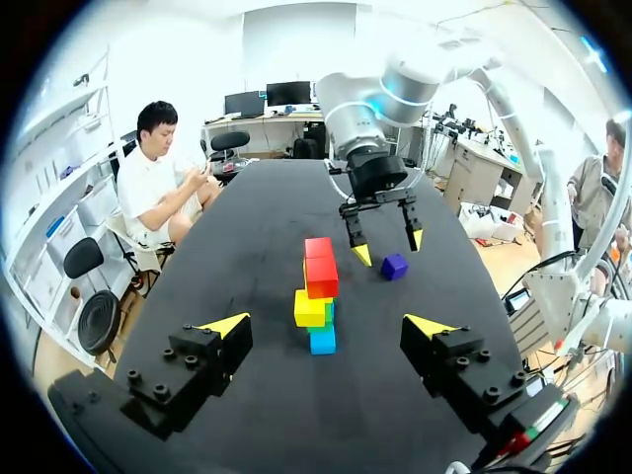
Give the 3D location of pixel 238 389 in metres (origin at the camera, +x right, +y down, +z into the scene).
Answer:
(-0.110, 0.188, 0.197)

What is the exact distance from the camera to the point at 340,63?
2.206 m

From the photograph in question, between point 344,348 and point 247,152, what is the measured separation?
3.347 metres

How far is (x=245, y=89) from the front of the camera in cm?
243.3

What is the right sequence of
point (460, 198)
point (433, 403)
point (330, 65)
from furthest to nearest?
point (330, 65)
point (460, 198)
point (433, 403)

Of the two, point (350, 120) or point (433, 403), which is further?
point (350, 120)

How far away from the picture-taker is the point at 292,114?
7.086 ft

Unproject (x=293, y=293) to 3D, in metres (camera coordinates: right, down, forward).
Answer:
(-0.050, 0.083, 0.319)

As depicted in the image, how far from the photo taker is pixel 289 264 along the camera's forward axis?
36.5 cm

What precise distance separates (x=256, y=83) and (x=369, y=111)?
3.224 metres

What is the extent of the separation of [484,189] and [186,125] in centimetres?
335.0

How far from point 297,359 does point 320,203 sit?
1.228 ft

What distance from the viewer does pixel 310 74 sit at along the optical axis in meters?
2.326

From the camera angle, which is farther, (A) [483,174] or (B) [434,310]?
(A) [483,174]

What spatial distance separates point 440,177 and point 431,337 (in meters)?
3.116

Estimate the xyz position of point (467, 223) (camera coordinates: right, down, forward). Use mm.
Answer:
(1288, -161, 1567)

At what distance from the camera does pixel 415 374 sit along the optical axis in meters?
0.218

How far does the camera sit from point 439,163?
2.420m

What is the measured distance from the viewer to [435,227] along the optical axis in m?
0.461

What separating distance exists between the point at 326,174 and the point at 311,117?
184.3cm

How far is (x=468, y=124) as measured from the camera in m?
1.520

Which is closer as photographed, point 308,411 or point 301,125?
point 308,411

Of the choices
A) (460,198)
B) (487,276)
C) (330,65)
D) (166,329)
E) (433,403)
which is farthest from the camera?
(330,65)
